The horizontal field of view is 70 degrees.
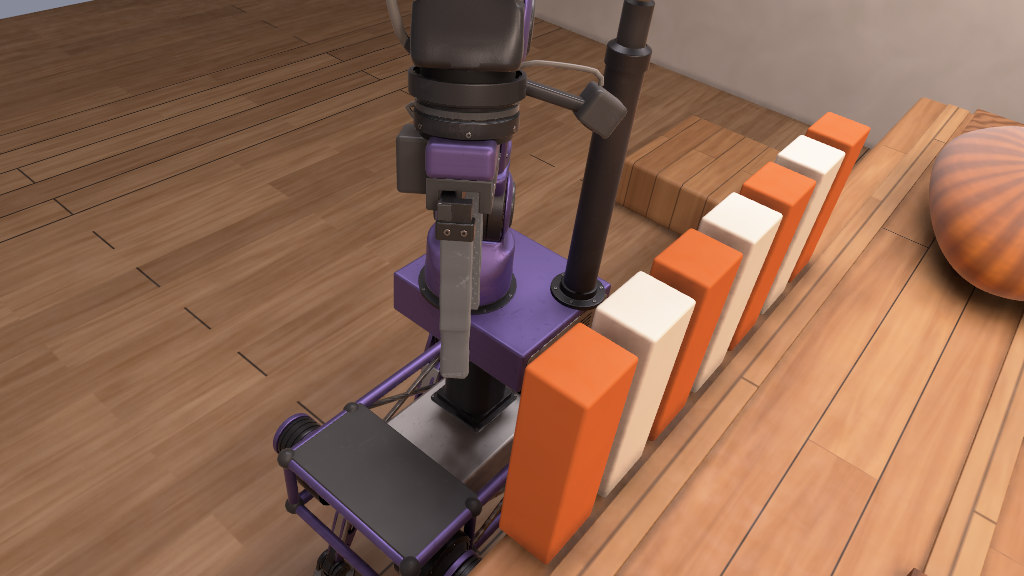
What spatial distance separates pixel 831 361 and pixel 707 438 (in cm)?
32.1

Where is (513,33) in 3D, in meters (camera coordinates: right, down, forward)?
(0.001, -0.138, 0.393)

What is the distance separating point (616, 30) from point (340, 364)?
2.975 m

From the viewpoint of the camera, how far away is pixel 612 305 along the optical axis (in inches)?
32.51

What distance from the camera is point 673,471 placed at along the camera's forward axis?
1018 millimetres

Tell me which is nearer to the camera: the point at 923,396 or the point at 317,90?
the point at 923,396

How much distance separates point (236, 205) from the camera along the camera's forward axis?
109.27 inches

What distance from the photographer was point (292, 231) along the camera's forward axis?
2.689 m

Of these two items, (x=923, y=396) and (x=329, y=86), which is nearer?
(x=923, y=396)

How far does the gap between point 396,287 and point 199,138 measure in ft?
7.683

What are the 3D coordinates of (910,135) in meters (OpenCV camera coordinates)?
(1.072, -0.410, 1.956)

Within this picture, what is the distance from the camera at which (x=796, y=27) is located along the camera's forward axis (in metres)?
3.666

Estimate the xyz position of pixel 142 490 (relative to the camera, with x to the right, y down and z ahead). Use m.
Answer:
(-0.927, 0.508, 1.824)

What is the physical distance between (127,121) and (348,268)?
1408mm

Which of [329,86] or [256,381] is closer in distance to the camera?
[256,381]

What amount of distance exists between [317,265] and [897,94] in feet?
9.359

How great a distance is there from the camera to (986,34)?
317.9 centimetres

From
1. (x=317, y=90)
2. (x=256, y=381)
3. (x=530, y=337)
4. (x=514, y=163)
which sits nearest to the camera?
(x=530, y=337)

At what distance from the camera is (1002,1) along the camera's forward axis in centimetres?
309.1

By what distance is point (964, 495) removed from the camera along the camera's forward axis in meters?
1.039

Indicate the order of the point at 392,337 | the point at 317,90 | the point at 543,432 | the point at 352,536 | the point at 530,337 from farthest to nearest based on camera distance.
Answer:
1. the point at 317,90
2. the point at 392,337
3. the point at 352,536
4. the point at 530,337
5. the point at 543,432

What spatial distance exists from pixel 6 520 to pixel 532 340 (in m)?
1.471

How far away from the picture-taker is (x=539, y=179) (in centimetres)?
314.8
